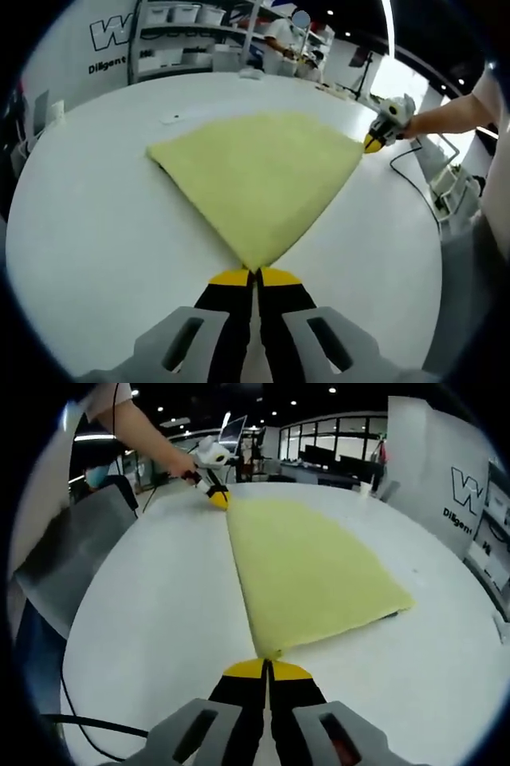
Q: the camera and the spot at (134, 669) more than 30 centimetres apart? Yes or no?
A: No
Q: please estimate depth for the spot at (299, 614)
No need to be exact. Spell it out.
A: Fifteen centimetres
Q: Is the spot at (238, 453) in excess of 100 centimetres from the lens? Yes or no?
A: No
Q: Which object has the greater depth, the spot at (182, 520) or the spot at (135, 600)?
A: The spot at (182, 520)
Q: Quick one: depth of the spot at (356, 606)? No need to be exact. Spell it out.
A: Fifteen centimetres
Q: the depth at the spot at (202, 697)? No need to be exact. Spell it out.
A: Ten centimetres
